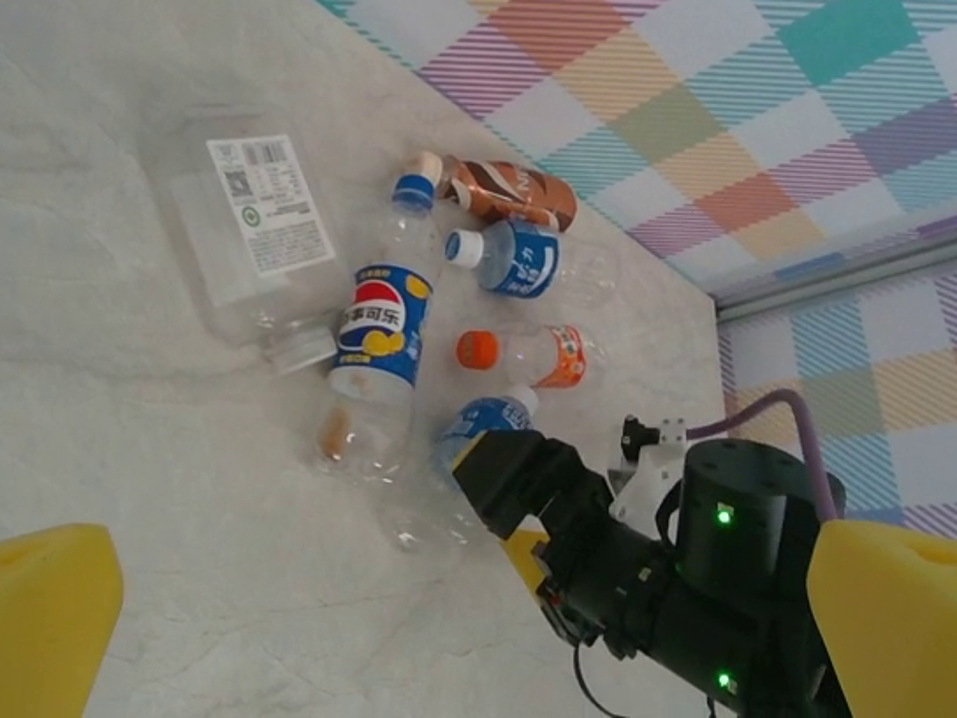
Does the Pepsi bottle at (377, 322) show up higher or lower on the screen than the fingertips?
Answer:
Higher
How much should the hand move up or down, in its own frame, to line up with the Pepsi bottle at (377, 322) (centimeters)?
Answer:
13.6 centimeters down
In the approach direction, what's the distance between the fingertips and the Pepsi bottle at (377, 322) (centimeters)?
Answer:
32.3 centimeters
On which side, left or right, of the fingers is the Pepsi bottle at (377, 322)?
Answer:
Left
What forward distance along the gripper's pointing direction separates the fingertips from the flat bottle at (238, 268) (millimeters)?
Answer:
286 millimeters
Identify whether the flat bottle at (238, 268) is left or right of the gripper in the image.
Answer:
Left
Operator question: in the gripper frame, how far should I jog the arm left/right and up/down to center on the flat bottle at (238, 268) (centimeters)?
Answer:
12.2 centimeters left, 8.2 centimeters down
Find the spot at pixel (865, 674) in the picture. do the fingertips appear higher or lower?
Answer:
Higher
